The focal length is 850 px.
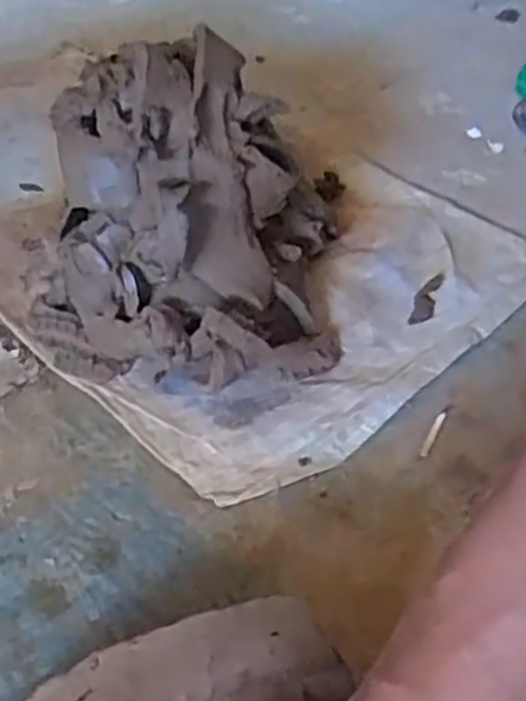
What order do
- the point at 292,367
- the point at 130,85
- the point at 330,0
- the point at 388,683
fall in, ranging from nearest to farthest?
the point at 388,683 < the point at 130,85 < the point at 292,367 < the point at 330,0

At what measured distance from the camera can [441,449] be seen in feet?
2.194

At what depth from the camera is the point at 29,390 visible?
701mm

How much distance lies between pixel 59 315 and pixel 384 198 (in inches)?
14.31

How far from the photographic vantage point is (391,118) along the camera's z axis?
103.6 cm

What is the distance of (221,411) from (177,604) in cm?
17.6

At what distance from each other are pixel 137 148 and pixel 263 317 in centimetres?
17.0

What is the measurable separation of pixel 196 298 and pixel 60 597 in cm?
26.3

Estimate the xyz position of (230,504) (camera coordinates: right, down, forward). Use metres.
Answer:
(-0.024, 0.115, 0.625)

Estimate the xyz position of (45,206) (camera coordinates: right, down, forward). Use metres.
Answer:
(-0.224, -0.146, 0.882)

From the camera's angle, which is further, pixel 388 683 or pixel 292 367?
pixel 292 367

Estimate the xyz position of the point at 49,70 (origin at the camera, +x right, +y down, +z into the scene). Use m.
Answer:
(-0.262, -0.340, 1.065)

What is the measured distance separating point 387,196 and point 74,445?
1.432 ft

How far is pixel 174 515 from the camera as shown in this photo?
615 mm

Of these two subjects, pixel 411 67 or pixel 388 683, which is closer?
pixel 388 683

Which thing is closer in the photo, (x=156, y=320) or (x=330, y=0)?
(x=156, y=320)

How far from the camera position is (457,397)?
2.314 ft

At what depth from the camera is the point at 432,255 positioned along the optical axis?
2.770ft

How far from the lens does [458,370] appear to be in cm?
73.3

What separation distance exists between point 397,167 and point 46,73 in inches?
17.54

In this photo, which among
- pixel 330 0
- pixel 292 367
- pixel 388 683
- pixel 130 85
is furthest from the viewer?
pixel 330 0

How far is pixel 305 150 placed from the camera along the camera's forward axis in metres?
0.954

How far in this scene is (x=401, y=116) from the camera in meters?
1.042
